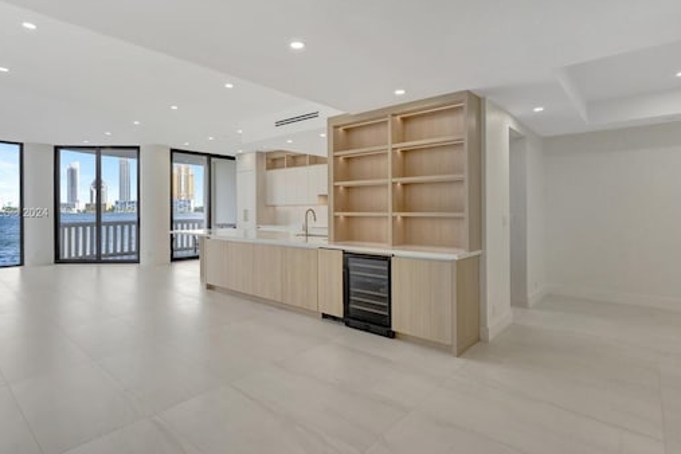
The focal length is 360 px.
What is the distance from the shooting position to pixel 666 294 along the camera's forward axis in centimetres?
540

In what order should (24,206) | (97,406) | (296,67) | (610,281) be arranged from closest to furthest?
1. (97,406)
2. (296,67)
3. (610,281)
4. (24,206)

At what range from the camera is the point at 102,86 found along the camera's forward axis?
410 centimetres

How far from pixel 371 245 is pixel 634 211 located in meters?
3.97

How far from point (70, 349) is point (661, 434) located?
4525 mm

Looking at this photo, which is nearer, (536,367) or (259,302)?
(536,367)

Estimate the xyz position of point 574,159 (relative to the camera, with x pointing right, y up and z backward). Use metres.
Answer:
(3.56, 1.06, -5.93)

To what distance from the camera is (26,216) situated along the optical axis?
784 centimetres

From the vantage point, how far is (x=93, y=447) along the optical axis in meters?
1.93

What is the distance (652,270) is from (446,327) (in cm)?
384

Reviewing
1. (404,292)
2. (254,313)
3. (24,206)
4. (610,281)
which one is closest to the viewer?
(404,292)

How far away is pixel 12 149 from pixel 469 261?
1002cm

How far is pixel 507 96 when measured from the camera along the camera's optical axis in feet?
12.5

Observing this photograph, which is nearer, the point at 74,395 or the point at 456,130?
the point at 74,395

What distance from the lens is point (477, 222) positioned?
3899mm

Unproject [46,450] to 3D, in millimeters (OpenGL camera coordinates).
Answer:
(-1621, -1228, -1883)

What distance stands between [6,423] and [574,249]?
692cm

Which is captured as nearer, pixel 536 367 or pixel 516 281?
pixel 536 367

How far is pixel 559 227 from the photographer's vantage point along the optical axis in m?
6.09

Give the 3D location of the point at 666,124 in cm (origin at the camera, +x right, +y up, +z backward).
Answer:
(439, 141, -533)

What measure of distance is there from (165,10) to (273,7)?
643 mm

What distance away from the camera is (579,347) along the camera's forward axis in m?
3.80

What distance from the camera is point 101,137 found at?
744cm
